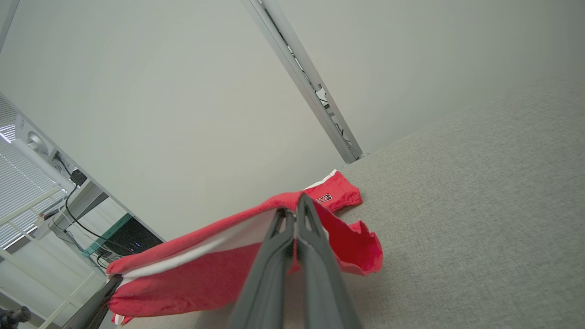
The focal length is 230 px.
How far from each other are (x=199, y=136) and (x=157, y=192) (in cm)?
36.2

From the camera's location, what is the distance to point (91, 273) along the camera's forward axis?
193.7 cm

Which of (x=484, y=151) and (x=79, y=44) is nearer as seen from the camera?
(x=484, y=151)

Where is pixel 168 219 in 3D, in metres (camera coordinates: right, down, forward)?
(-0.570, 0.173, 1.036)

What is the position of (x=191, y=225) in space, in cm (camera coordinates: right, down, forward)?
(-46.0, 19.8, 102.8)

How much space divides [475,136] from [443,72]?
403mm

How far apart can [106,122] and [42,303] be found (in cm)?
185.6

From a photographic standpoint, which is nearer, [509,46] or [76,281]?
[509,46]

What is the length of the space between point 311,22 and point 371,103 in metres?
0.271

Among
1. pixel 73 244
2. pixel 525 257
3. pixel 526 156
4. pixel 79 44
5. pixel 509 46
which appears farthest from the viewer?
pixel 73 244

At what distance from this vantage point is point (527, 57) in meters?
0.526

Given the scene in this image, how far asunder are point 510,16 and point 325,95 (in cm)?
46.7

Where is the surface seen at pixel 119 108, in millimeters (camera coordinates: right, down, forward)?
(-611, -260, 785)

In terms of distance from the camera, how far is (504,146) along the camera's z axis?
24.5 centimetres

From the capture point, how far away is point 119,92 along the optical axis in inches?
29.57

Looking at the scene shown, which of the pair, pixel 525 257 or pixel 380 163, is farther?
pixel 380 163

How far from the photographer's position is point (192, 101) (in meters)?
0.730

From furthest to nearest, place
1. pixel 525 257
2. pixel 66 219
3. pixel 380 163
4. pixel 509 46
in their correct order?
pixel 66 219 > pixel 509 46 > pixel 380 163 > pixel 525 257

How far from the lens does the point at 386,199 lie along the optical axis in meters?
0.288

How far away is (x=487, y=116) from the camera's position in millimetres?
312

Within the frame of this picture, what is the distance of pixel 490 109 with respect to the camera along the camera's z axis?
323 millimetres

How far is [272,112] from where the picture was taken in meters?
0.710

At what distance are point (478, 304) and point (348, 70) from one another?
2.015 feet
